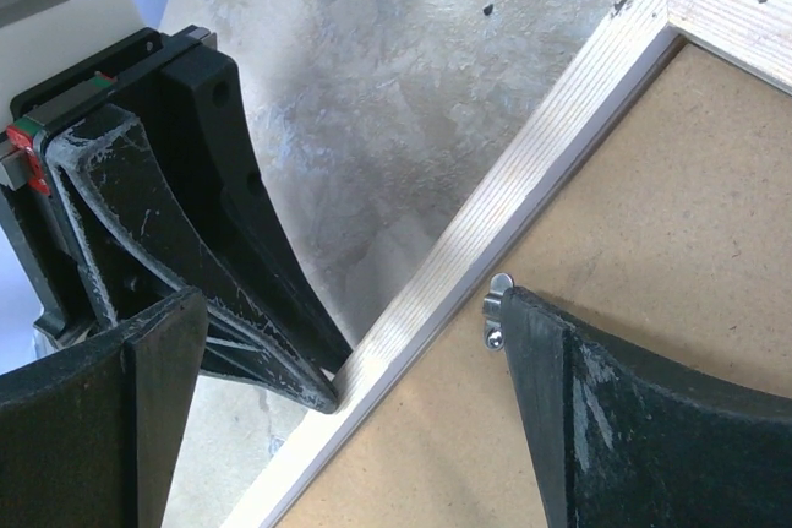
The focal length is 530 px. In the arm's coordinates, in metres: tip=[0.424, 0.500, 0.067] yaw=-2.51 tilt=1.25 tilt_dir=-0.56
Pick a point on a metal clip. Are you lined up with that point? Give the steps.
Metal clip: at (496, 311)
Going straight down, the gripper lands at: (424, 302)
Error right in the picture: about 0.023 m
Error up in the picture: about -0.004 m
Picture right, in the arm's axes = (cos(yaw), sin(yaw)) = (cos(-2.51), sin(-2.51)) = (-0.807, -0.590)
Picture up, in the arm's axes = (-sin(yaw), cos(yaw)) = (0.590, -0.807)
Move = error right * picture right + error up * picture up = 0.023 * (-0.807, -0.590) + (-0.004) * (0.590, -0.807) = (-0.021, -0.010) m
Target = tip + move = (0.424, 0.500) + (-0.021, -0.010) = (0.403, 0.490) m
Length of the move = sqrt((-0.021)^2 + (-0.010)^2) = 0.023 m
Lined up (within 0.02 m)? 0.023 >= 0.02, so no
